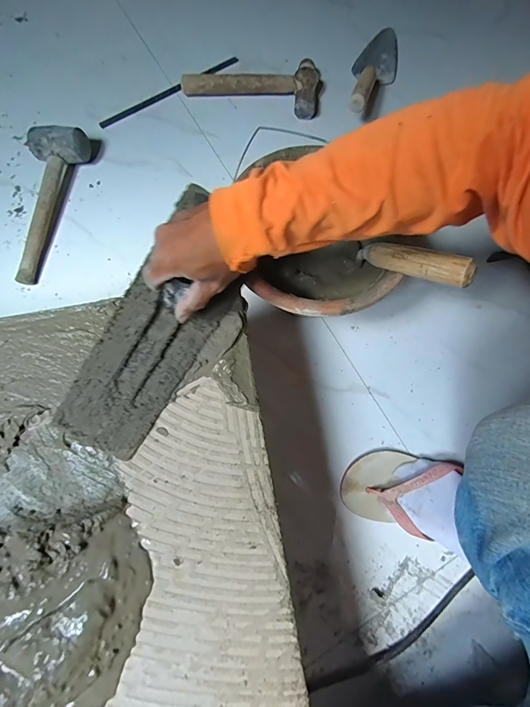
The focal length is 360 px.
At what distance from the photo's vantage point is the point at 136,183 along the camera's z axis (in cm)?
69.9

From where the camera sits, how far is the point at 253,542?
0.359 meters

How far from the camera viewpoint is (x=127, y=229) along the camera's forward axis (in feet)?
2.186

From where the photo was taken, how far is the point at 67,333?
1.356 feet

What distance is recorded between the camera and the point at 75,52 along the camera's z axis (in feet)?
2.673

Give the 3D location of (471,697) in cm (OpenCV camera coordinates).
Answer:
(26.9, 44.3, 47.5)

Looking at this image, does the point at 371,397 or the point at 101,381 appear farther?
the point at 371,397

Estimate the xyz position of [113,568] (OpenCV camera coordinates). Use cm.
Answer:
(-13.9, 19.7, 34.9)

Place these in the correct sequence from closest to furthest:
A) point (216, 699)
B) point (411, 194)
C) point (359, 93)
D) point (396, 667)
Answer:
point (411, 194) < point (216, 699) < point (396, 667) < point (359, 93)

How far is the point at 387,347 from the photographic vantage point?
601mm

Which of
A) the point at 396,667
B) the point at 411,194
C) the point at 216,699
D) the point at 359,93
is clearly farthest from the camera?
the point at 359,93

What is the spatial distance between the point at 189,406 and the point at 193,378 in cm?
3.0

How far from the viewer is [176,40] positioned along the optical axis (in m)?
0.811

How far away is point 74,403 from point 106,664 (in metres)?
0.232

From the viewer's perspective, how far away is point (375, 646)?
1.628 ft

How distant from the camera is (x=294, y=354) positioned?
1.964 ft

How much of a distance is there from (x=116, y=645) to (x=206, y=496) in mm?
140

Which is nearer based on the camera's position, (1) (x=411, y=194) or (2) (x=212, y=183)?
(1) (x=411, y=194)

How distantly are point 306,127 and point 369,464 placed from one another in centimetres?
68.7

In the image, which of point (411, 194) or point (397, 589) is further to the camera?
point (397, 589)

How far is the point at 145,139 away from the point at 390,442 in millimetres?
753

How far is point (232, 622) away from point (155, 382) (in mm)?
238

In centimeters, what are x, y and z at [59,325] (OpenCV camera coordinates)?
(-23.2, -3.3, 41.7)
